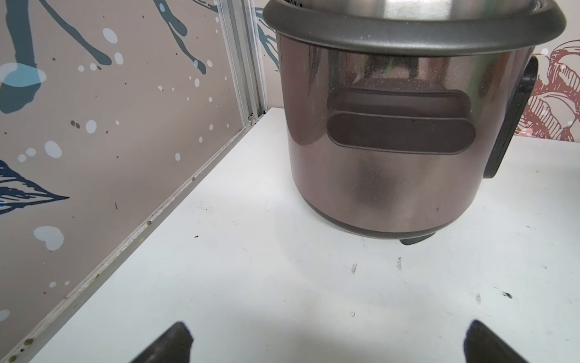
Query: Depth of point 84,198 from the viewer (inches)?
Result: 12.1 inches
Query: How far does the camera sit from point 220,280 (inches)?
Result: 9.5 inches
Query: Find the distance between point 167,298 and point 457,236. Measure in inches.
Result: 10.2 inches
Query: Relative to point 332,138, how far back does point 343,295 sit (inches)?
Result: 2.6 inches
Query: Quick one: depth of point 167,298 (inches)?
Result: 9.3 inches
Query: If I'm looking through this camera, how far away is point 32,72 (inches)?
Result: 10.0 inches
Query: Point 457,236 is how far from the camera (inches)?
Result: 9.5 inches
